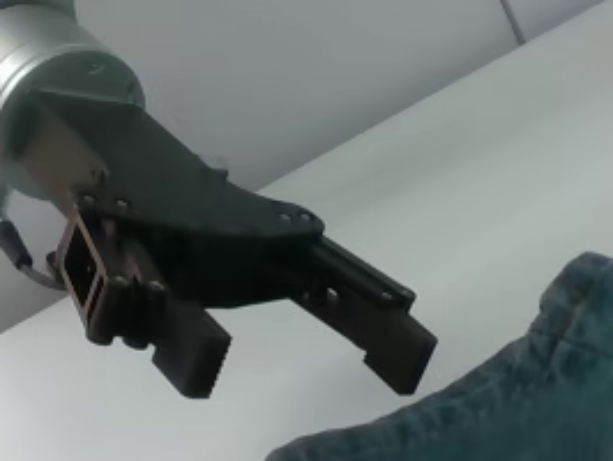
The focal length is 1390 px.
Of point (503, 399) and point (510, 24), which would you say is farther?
point (510, 24)

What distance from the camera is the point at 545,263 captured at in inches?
23.80

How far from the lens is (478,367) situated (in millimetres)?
554

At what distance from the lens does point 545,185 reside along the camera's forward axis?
67.5 centimetres

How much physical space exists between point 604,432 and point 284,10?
44.6 cm

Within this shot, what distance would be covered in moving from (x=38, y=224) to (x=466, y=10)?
0.299 meters

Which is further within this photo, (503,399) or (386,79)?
(386,79)

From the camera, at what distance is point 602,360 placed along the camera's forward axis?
0.489m

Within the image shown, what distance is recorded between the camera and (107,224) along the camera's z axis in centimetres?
45.9

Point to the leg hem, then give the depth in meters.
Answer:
[439, 425], 0.511 meters

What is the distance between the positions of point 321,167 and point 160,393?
0.227 meters

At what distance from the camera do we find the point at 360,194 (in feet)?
2.560

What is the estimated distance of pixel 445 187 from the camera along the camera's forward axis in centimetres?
73.1

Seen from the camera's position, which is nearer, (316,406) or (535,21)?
(316,406)

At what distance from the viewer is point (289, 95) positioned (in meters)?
0.865

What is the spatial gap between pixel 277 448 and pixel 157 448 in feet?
0.340

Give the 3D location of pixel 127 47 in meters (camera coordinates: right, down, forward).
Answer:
(-0.107, -0.110, 0.829)

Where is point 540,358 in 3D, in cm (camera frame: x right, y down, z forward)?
(8.4, 4.6, 50.9)
